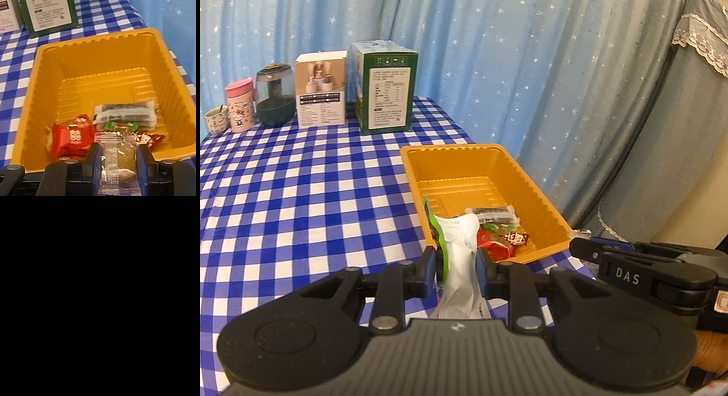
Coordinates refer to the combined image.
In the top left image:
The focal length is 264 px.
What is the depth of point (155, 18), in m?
0.949
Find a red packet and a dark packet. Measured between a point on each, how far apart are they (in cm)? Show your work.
Red packet: at (74, 138), depth ~ 32.6 cm
Dark packet: at (126, 113), depth ~ 35.8 cm
Gap across the image ~ 7.3 cm
Depth gap = 35.8 - 32.6 = 3.2 cm
Total distance = sqrt(gap across the image**2 + depth gap**2) = sqrt(7.3**2 + 3.2**2) = 8.0 cm
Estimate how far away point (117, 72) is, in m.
0.471
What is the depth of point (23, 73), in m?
0.504
